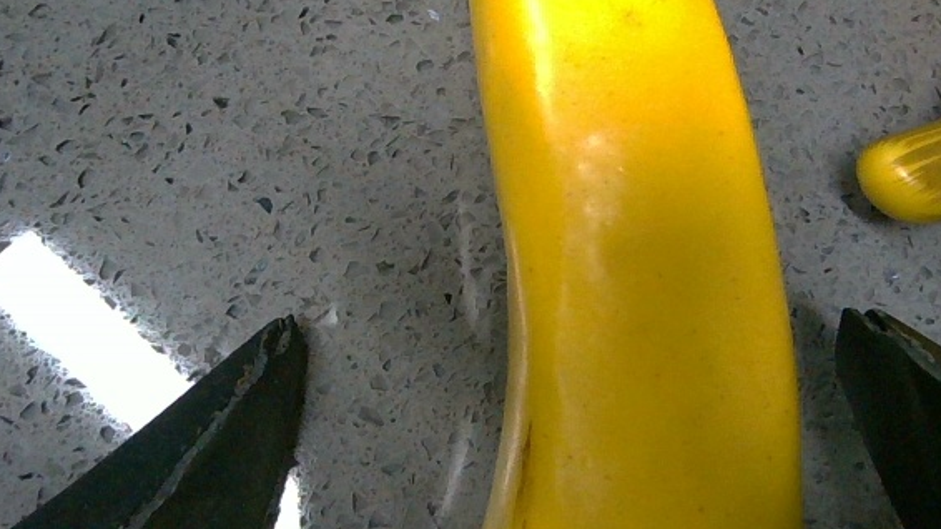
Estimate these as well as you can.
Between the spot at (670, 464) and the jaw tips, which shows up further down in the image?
The spot at (670, 464)

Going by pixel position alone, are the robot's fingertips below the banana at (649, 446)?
Nope

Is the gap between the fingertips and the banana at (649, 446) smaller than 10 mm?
Nope

